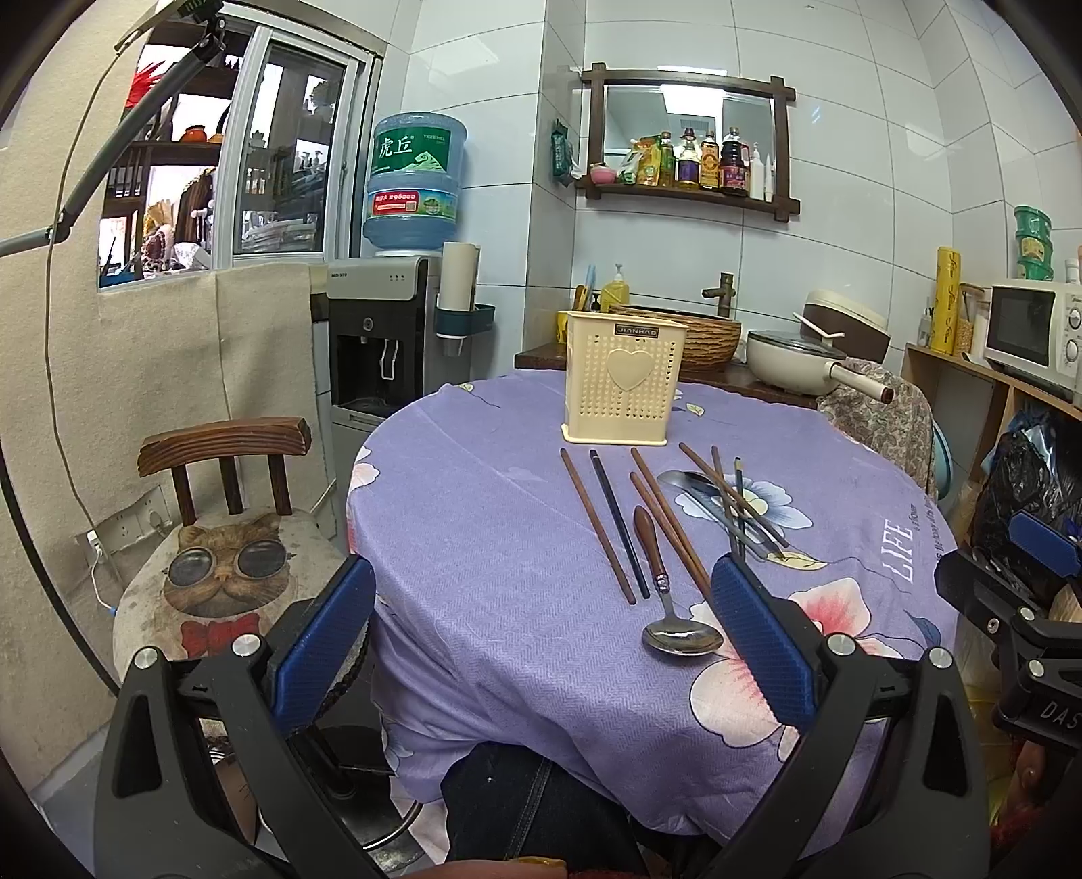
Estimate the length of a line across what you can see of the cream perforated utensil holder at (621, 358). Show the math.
Actual size ~ 13.5 cm
Opposite edges: (566, 376), (676, 382)
Apparent size = sqrt((676 - 566)**2 + (382 - 376)**2) = 110 px
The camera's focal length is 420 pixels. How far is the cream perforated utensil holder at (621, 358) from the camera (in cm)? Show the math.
Distance from the camera = focal length * actual size / apparent size = 420 * 13.5 / 110 = 51.5 cm
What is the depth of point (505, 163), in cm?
98.4
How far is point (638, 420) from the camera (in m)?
0.505
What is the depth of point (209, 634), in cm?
26.5
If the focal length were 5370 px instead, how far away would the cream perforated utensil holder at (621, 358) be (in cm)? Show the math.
Distance from the camera = focal length * actual size / apparent size = 5370 * 13.5 / 110 = 659.0 cm
